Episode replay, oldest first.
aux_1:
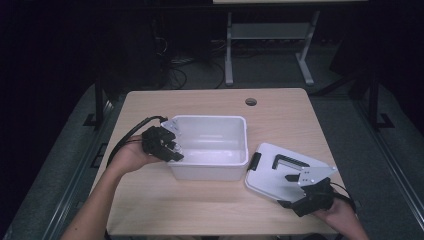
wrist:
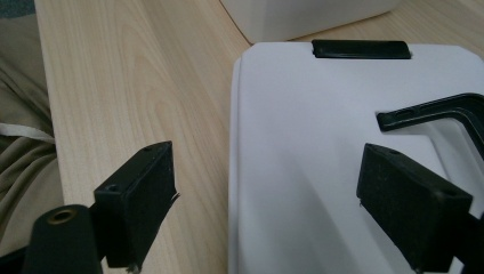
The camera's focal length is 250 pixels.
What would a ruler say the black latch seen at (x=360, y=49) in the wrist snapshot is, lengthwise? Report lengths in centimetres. approximately 6.8 cm
